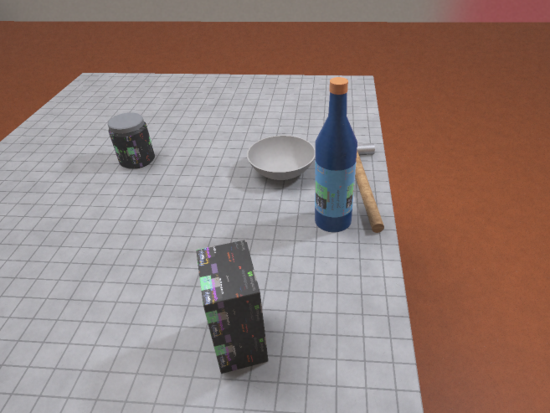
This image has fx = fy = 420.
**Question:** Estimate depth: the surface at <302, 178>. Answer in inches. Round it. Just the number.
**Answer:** 39

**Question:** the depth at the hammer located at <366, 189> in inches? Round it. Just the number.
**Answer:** 36

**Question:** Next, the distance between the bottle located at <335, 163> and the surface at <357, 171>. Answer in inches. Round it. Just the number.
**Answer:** 9

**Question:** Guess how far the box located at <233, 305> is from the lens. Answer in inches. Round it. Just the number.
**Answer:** 21

